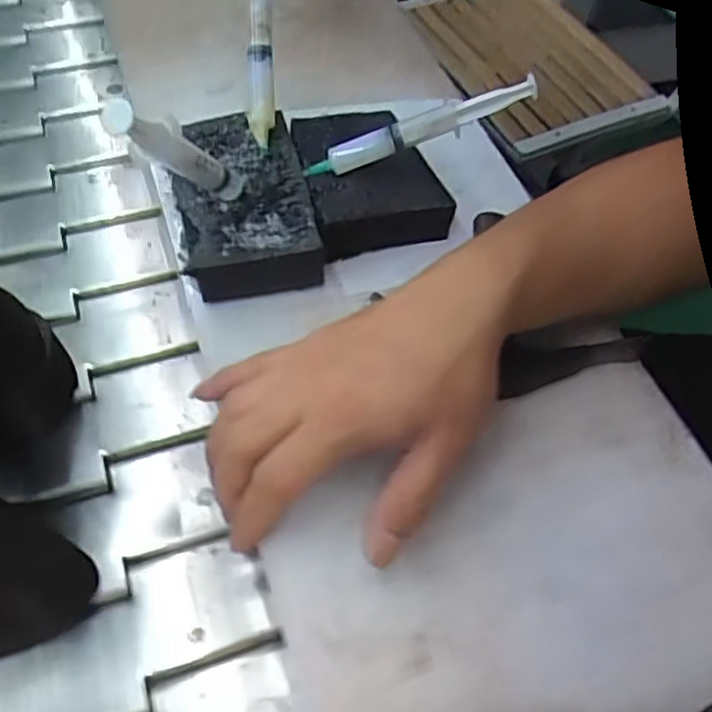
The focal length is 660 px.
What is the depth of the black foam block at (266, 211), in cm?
41.0
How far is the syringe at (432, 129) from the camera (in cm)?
40.6
